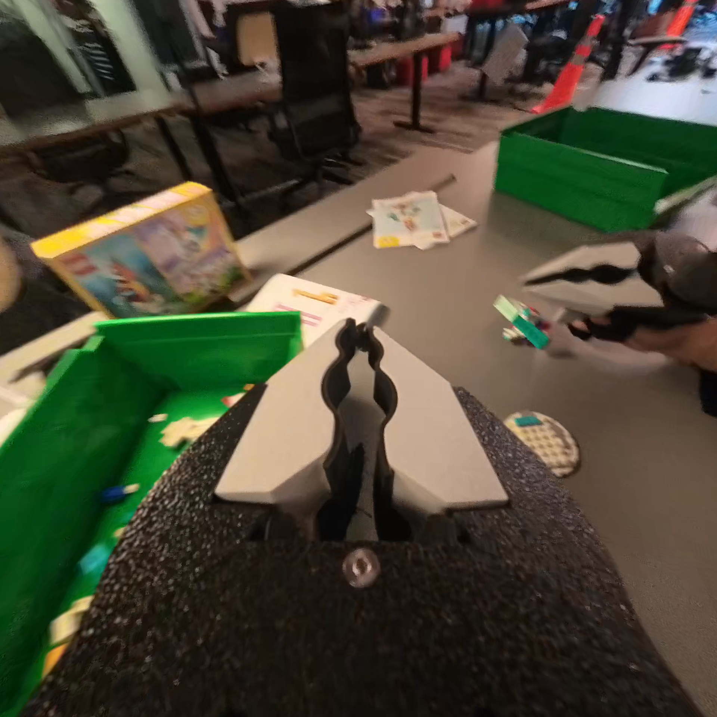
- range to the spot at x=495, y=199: 59 cm
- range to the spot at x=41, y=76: 192 cm
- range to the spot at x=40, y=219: 247 cm
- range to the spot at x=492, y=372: 34 cm
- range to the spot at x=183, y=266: 40 cm
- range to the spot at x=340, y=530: 26 cm
